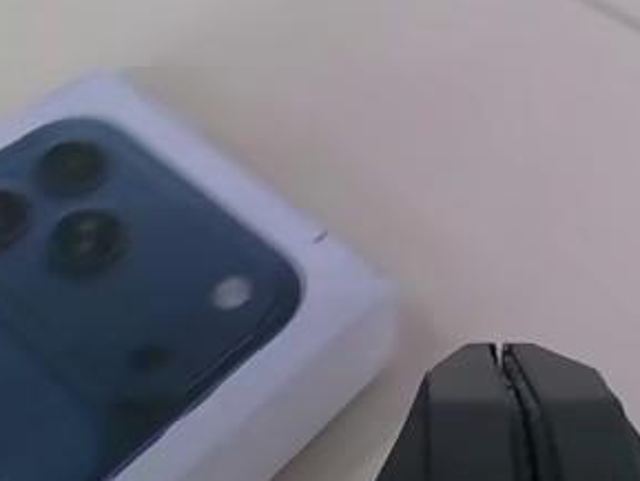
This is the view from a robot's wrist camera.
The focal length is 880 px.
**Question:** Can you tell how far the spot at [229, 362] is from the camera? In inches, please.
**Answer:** 6 inches

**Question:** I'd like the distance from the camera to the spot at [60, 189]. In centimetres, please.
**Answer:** 17 centimetres

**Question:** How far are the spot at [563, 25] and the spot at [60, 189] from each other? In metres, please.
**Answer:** 0.15 metres

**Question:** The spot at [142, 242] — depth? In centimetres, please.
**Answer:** 16 centimetres

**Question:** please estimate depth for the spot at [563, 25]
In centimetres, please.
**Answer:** 24 centimetres

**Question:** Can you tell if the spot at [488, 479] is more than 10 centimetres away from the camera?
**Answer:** no

